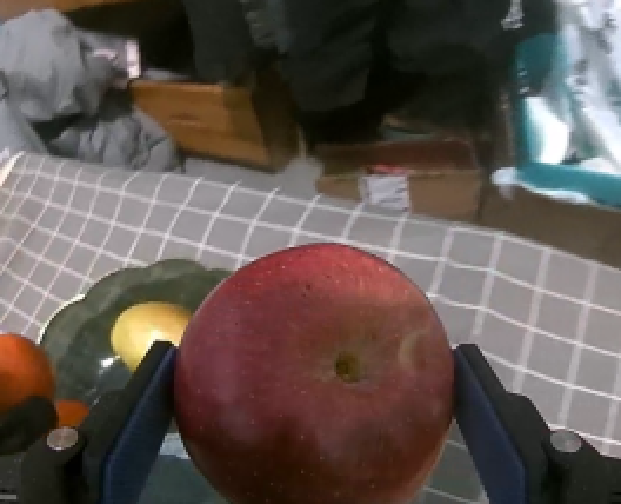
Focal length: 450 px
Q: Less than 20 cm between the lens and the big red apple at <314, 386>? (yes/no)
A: yes
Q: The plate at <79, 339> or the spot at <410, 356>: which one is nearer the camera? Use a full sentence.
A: Between the spot at <410, 356> and the plate at <79, 339>, the nearer to the camera turns out to be the spot at <410, 356>.
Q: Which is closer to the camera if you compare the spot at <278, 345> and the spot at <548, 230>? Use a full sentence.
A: In the depth comparison of the spot at <278, 345> and the spot at <548, 230>, the closer one is the spot at <278, 345>.
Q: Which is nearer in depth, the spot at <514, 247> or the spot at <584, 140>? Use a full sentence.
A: Weighing the spot at <514, 247> against the spot at <584, 140> for camera distance, the nearer is the spot at <514, 247>.
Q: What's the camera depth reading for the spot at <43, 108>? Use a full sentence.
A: Looking through the camera, the spot at <43, 108> is about 71.2 cm away.
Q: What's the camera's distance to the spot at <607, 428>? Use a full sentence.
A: The distance from the camera to the spot at <607, 428> is 24.8 cm.
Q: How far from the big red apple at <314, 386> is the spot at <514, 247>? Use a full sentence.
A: The actual distance between the spot at <514, 247> and the big red apple at <314, 386> is close to 28.7 cm.
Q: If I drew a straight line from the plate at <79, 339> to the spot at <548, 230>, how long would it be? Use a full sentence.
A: distance from the plate at <79, 339> to the spot at <548, 230> is roughly 51.4 cm
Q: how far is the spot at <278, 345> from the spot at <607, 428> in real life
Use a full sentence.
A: Taking depth into account, the spot at <607, 428> and the spot at <278, 345> are 29.1 cm apart.
